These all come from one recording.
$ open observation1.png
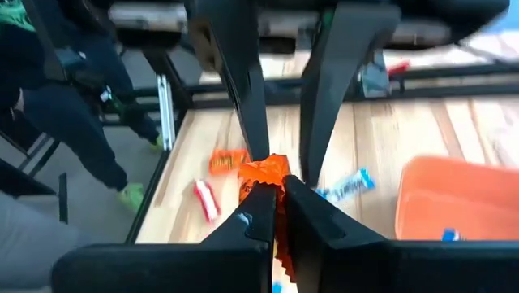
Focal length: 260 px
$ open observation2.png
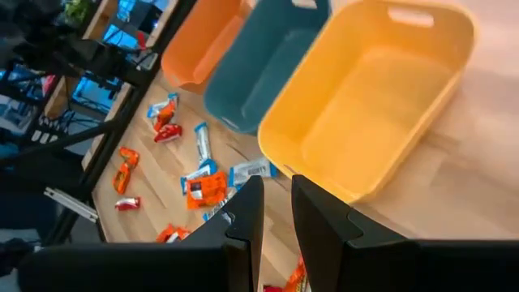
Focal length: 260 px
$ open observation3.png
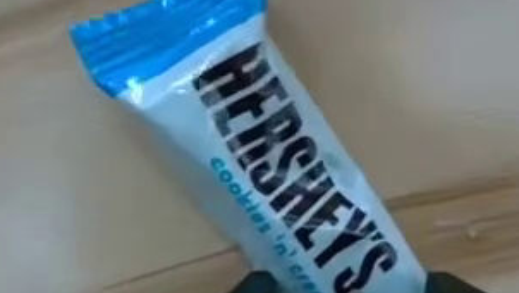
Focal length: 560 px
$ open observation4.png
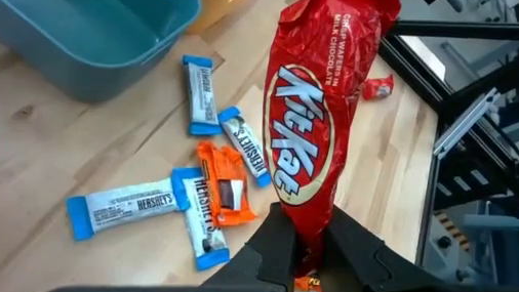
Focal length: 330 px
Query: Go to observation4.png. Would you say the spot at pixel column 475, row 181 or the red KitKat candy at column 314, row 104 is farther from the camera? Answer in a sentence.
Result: The spot at pixel column 475, row 181 lies farther out.
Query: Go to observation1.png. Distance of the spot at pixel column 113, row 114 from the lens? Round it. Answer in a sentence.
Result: Its depth is about 69 cm.
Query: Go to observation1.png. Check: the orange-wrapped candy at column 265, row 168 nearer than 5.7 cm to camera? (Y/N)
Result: N
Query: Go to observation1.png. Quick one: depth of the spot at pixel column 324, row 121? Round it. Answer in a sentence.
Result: I'd say 11 cm.
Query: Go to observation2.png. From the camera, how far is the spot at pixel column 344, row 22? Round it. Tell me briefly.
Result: Around 30 cm.
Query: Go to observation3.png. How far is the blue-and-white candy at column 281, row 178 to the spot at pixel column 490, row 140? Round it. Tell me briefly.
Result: approx 4 cm
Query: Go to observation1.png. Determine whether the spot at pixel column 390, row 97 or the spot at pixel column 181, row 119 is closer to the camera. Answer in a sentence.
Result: The spot at pixel column 390, row 97 is the nearer one.
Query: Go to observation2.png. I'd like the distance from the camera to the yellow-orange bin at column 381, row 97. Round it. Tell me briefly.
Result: Roughly 31 cm.
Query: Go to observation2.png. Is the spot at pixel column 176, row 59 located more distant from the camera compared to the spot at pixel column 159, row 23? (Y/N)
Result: N
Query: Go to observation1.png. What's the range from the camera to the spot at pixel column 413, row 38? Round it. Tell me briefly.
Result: About 14 cm.
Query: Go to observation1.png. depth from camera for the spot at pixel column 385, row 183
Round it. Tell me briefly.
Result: 42 cm, roughly.
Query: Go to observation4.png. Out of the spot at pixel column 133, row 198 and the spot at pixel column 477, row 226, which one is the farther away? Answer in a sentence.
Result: The spot at pixel column 477, row 226 is more distant.
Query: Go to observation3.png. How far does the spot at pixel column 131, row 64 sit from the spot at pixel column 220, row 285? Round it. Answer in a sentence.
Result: That's roughly 5 cm.
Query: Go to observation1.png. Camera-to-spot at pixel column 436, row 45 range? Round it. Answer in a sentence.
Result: It's about 14 cm away.
